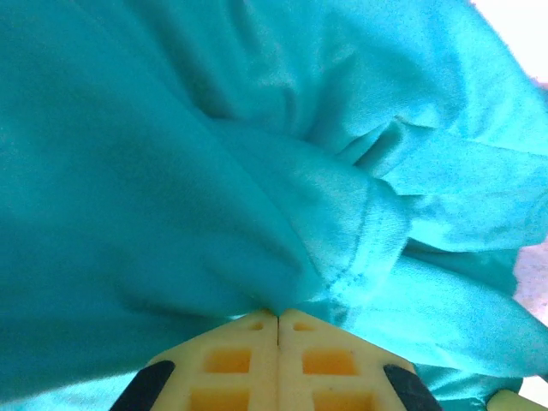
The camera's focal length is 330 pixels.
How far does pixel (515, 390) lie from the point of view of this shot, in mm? 178 millimeters
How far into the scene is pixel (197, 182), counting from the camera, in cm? 8.5 centimeters
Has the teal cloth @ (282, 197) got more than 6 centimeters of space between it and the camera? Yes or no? yes
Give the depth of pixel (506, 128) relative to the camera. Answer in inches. 5.6 inches
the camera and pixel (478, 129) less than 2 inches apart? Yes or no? no
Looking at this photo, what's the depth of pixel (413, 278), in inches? 5.5 inches
